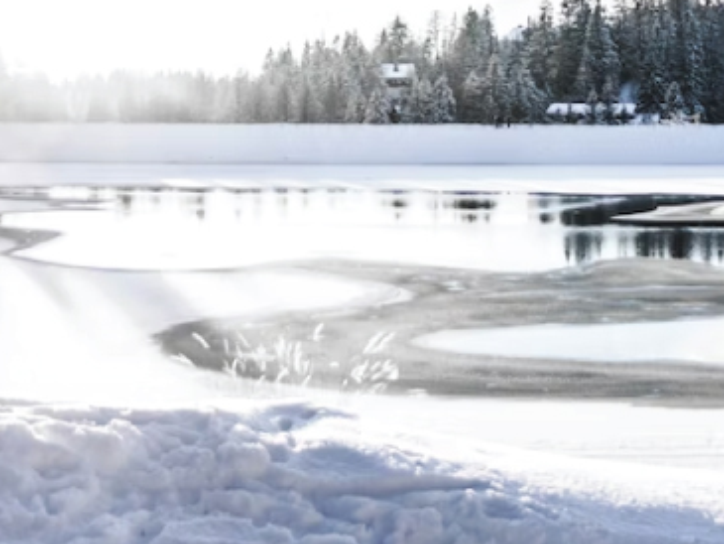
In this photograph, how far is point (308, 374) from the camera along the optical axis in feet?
35.1

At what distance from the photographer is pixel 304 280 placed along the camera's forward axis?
15.9m

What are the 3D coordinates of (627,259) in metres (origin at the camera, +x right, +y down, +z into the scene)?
(3.73, -0.18, 18.33)

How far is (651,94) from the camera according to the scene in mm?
68514

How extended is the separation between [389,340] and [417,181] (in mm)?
25772

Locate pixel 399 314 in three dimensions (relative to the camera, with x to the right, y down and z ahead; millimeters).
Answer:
(393, 445, 13575)

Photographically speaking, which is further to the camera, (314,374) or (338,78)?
(338,78)

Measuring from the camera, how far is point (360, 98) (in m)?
70.3

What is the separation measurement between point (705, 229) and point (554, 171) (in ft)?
68.4

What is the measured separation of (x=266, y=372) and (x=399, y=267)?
22.4 ft

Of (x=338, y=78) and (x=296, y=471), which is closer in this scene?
(x=296, y=471)

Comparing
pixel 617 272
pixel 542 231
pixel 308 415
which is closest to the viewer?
pixel 308 415

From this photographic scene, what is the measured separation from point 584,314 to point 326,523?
957 centimetres

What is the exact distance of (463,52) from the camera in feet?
242

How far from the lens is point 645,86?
69499 millimetres

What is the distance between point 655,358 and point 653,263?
22.0 feet

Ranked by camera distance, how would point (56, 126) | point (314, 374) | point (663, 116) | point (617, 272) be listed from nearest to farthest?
point (314, 374), point (617, 272), point (56, 126), point (663, 116)

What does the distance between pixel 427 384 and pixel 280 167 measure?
35.1 metres

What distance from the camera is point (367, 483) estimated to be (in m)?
4.65

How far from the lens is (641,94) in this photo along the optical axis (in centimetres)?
6963

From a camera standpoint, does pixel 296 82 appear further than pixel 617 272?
Yes

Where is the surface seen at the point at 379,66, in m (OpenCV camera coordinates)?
(1.04, -11.93, 75.09)

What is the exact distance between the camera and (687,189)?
33.5 metres
